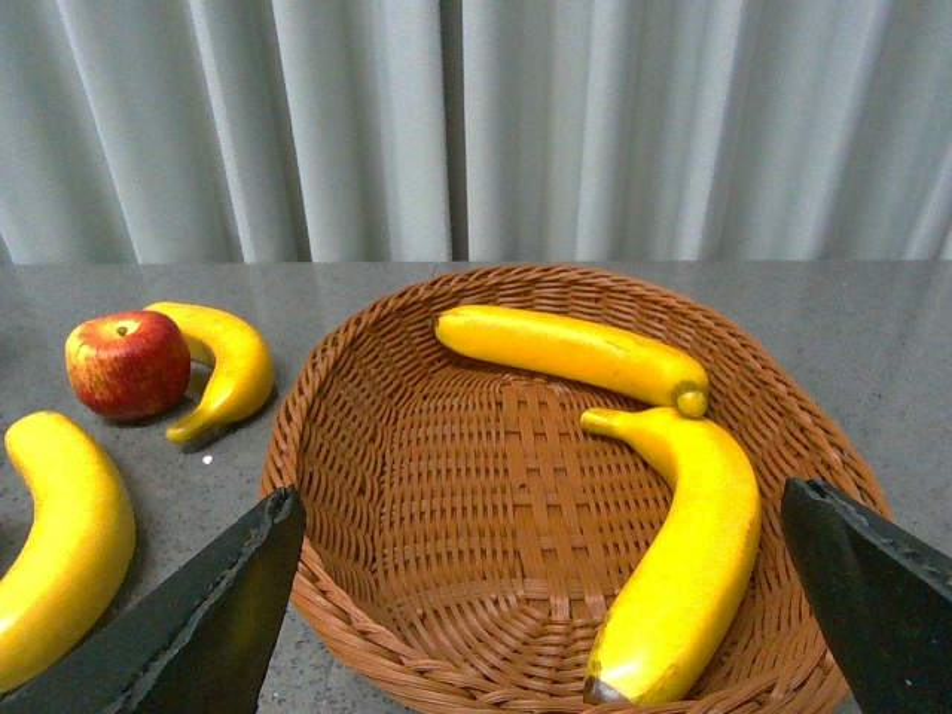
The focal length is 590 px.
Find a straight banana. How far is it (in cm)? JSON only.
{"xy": [573, 353], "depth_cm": 38.0}
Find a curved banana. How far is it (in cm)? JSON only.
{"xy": [684, 552], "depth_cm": 22.8}
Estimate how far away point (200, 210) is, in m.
0.65
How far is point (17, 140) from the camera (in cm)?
59.2
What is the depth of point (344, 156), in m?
0.61
